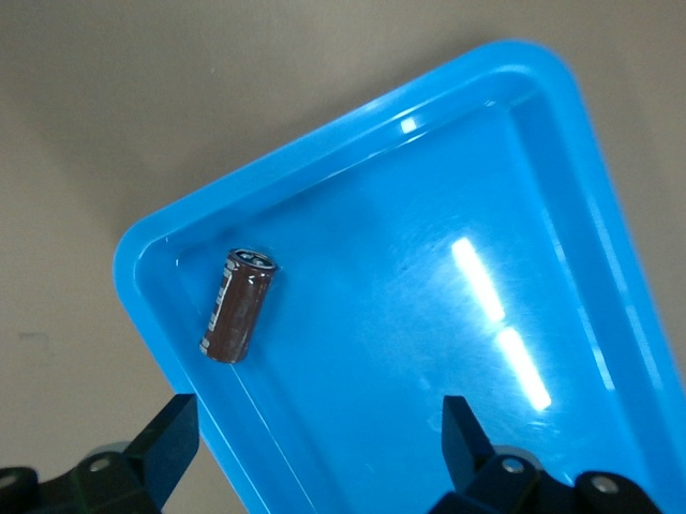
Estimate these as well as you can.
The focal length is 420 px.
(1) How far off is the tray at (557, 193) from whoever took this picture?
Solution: About 22.4 cm
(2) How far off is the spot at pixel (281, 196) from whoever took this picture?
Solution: About 23.6 cm
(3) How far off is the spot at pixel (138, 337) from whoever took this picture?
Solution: About 27.0 cm
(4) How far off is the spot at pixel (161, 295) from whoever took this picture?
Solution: About 24.0 cm
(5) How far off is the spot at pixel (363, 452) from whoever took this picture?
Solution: About 27.8 cm
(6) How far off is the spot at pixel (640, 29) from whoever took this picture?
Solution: About 21.9 cm
